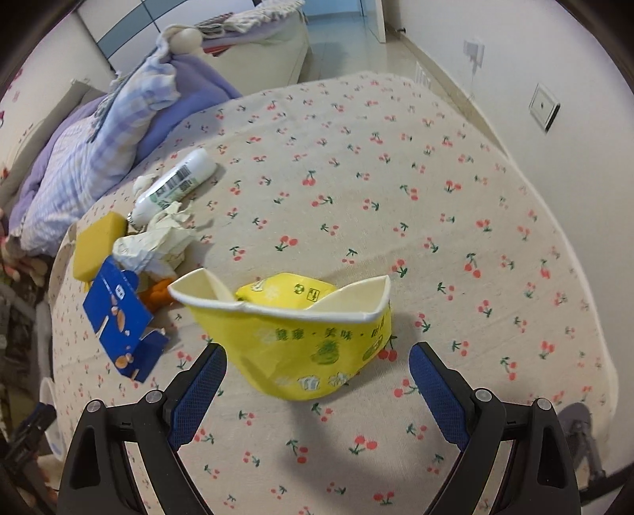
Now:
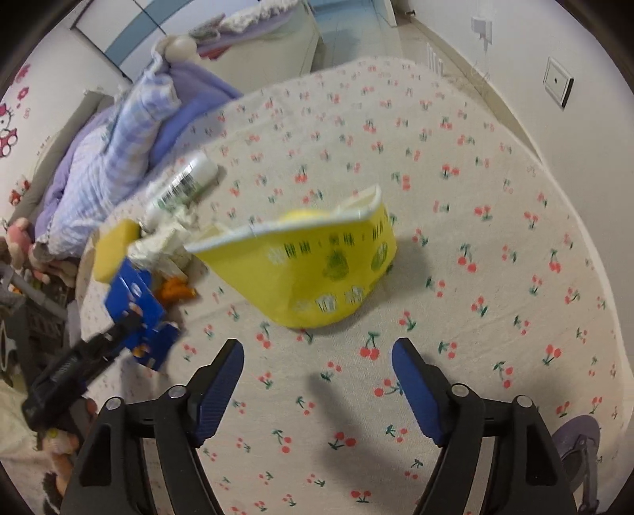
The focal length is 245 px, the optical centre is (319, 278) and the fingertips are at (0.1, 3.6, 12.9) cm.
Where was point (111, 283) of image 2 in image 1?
[91, 283]
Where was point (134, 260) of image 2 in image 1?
[121, 258]
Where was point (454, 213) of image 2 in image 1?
[459, 225]
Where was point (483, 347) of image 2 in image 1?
[490, 344]
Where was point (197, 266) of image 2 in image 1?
[190, 265]
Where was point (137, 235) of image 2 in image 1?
[123, 230]
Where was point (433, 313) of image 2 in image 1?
[445, 315]
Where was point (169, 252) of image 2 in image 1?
[163, 251]
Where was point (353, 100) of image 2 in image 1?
[358, 111]
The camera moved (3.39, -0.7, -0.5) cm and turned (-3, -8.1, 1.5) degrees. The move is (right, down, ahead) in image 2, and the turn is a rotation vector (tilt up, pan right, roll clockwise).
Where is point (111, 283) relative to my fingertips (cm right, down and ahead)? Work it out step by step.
Match in image 1: (91, 283)
Lens distortion: large, but it mostly cancels out here
Corrected for the turn = (91, 283) rotated by (3, 8.1, -1.5) degrees = (149, 275)
Disparity in x = 149 - 111 = 38 px
Pixels from centre = 149 - 319 = -170 px
Depth = (focal length · move right - pixels from centre · move ahead) / disparity = (245 · 3.39 - (-170) · (-0.5)) / 38 = (830.55 - 85) / 38 = 745.55 / 38 = 19.6 cm
Right of the camera ≈ -22.6 cm
Down from the camera ≈ 0.5 cm
From the fingertips = (right, down, depth) - fingertips = (-22.6, 0.5, 19.6) - (0.1, 3.6, 12.9) = (-22.7, -3.1, 6.7) cm
Between the fingers? no
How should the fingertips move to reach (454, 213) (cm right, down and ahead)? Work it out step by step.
Match in image 1: (459, 225)
Lens distortion: too large to triangulate
Estimated depth ≈ 15.2 cm
Right of the camera ≈ 9.7 cm
Down from the camera ≈ -4.7 cm
From the fingertips = (right, down, depth) - fingertips = (9.7, -4.7, 15.2) - (0.1, 3.6, 12.9) = (9.6, -8.3, 2.3) cm
Between the fingers? no
